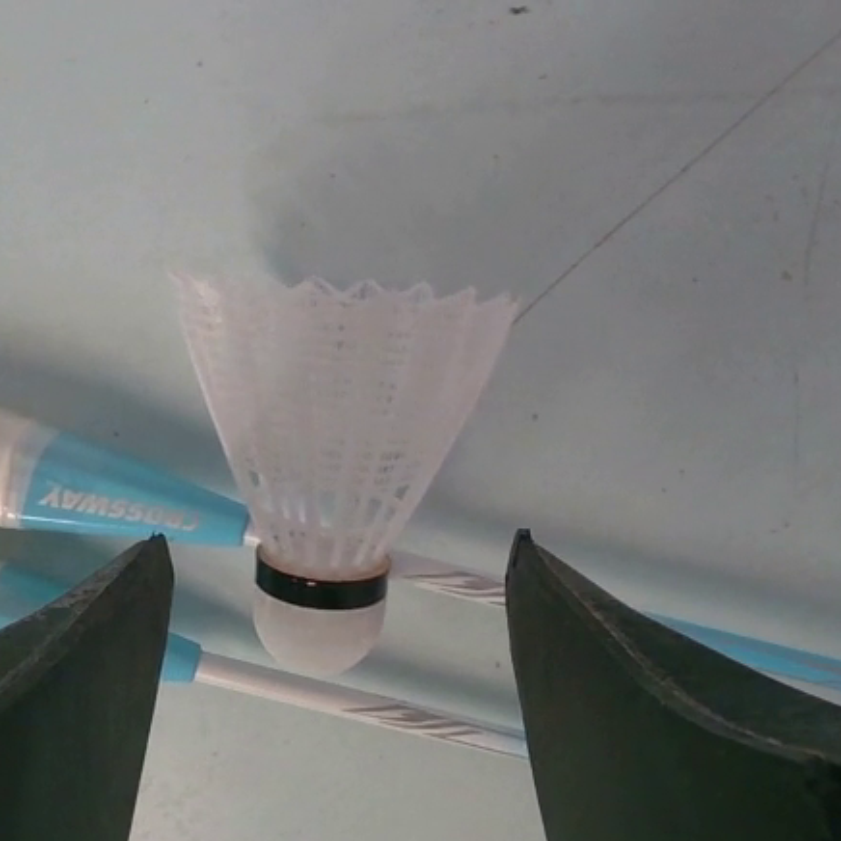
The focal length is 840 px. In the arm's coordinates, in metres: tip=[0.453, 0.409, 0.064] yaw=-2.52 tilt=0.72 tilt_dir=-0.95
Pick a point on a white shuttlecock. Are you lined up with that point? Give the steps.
White shuttlecock: at (340, 371)
Going straight down, the gripper lands at: (335, 554)
Gap right in the image ~ 0.001 m
Gap up in the image ~ 0.034 m
Image right, in the arm's axes = (cos(yaw), sin(yaw)) = (cos(-2.52), sin(-2.52)) = (-0.813, -0.582)
Image up, in the arm's axes = (-sin(yaw), cos(yaw)) = (0.582, -0.813)
Move = gap right * image right + gap up * image up = 0.001 * (-0.813, -0.582) + 0.034 * (0.582, -0.813) = (0.019, -0.028) m
New position = tip + move = (0.453, 0.409) + (0.019, -0.028) = (0.472, 0.381) m
Distance to move = sqrt(0.019**2 + (-0.028)**2) = 0.034 m
Lined up (within 0.02 m)? 0.034 >= 0.02, so no
